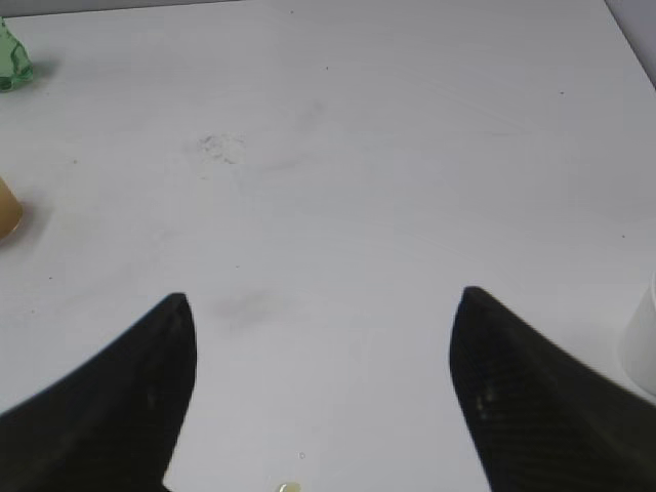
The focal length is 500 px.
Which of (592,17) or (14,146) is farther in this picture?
(592,17)

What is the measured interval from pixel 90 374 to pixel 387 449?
25.7cm

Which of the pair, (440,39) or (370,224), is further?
(440,39)

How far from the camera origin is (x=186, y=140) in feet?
1.606

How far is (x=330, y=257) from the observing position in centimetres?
39.0

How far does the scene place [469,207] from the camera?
41.1 cm

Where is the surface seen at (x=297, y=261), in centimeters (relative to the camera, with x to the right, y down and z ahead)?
(-2.5, 2.7, 39.1)

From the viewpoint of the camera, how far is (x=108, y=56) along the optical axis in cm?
59.0

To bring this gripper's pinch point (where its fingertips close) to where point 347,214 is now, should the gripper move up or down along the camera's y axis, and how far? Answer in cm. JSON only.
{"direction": "up", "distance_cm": 3.6}

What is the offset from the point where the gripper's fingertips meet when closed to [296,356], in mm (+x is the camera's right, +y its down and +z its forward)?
(-22, 62, 222)

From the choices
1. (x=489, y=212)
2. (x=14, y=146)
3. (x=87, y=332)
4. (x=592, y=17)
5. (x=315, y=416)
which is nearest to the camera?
(x=315, y=416)

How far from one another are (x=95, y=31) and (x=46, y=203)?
0.931 ft

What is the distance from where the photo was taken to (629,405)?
0.075m

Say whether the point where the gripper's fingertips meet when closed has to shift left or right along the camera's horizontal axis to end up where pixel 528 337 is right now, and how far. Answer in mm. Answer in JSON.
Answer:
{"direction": "right", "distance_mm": 39}

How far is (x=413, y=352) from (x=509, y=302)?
0.079 metres

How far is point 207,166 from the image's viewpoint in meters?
0.466

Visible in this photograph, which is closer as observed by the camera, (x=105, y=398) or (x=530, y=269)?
(x=105, y=398)

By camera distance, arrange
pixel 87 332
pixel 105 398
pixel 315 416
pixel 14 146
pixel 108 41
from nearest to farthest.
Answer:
1. pixel 105 398
2. pixel 315 416
3. pixel 87 332
4. pixel 14 146
5. pixel 108 41

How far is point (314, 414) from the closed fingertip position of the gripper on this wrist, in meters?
0.218

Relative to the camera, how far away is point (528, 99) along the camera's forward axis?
483mm

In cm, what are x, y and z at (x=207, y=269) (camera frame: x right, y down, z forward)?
(-9.6, 3.3, 39.3)

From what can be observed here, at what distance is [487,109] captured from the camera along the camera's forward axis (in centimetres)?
48.0

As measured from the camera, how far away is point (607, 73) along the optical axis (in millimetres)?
496

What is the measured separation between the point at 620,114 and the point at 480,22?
191mm

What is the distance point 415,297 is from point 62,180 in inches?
13.42

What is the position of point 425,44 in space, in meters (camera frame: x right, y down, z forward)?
(0.104, -0.199, 0.551)

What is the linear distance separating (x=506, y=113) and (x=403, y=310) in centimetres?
23.3
